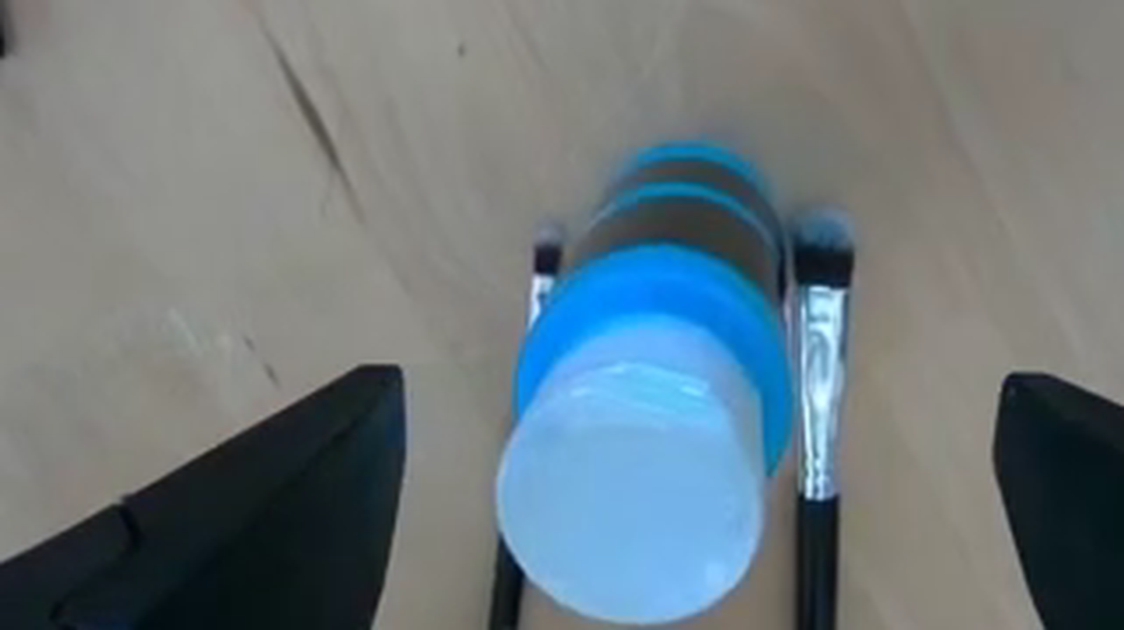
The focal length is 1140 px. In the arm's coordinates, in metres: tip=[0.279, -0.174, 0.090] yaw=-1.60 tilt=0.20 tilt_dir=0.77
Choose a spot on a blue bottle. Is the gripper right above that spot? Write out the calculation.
Blue bottle: pixel (635, 470)
Where the gripper would land: (696, 417)
Error right in the picture ~ -0.006 m
Error up in the picture ~ -0.006 m
Picture right, in the arm's axes = (cos(yaw), sin(yaw)) = (cos(-1.60), sin(-1.60)) = (-0.029, -1.000)
Picture up, in the arm's axes = (-sin(yaw), cos(yaw)) = (1.000, -0.029)
Move = error right * picture right + error up * picture up = -0.006 * (-0.029, -1.000) + (-0.006) * (1.000, -0.029) = (-0.006, 0.006) m
New position = tip + move = (0.279, -0.174) + (-0.006, 0.006) = (0.273, -0.168) m
Length of the move = sqrt((-0.006)**2 + 0.006**2) = 0.008 m
Lined up (within 0.02 m)? 0.008 < 0.02, so yes
